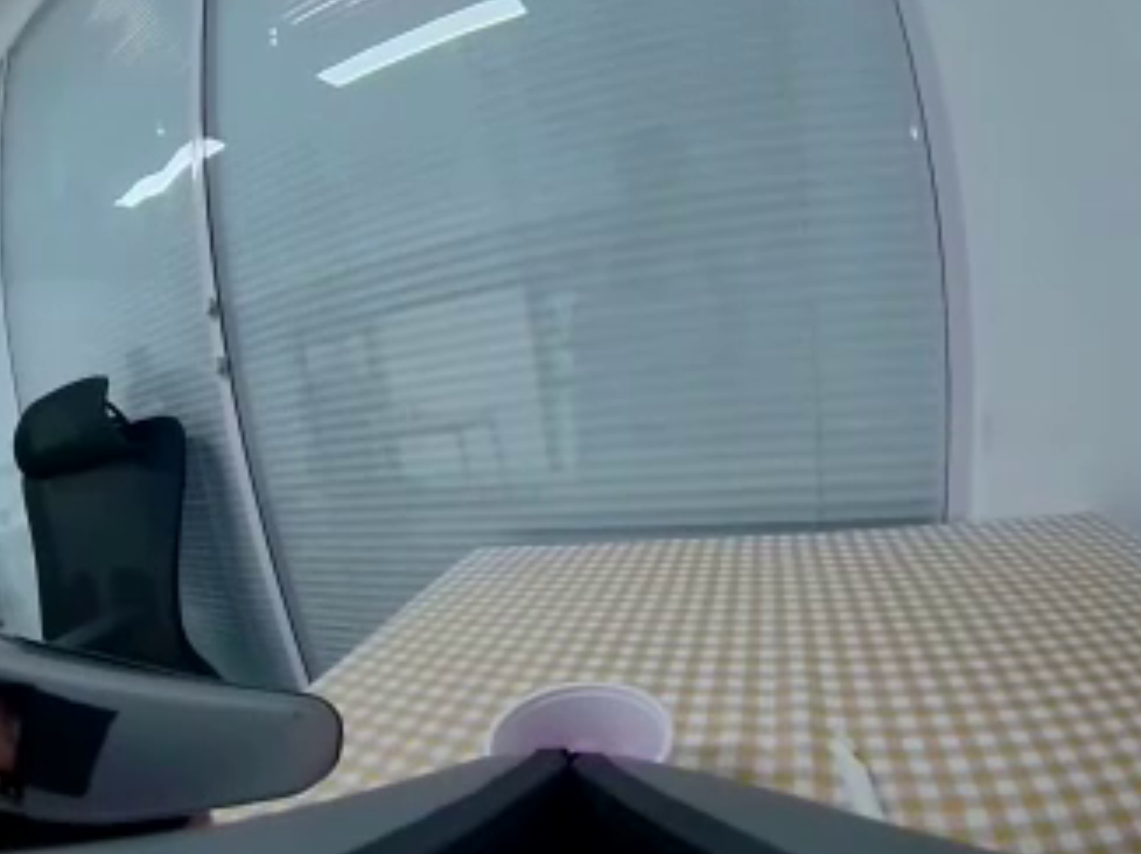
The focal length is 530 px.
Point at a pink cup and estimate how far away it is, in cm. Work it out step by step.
Position in the image: (579, 715)
Edge pixels: (503, 717), (671, 724)
Size in pixels = √((671 − 503)² + (724 − 717)²) = 168 px
Actual size ≈ 7.1 cm
Distance = focal length × actual size / size in pixels = 530 × 7.1 / 168 = 22.4 cm
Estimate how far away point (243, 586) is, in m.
0.935
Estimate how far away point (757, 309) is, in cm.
57.2
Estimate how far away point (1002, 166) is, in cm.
40.4
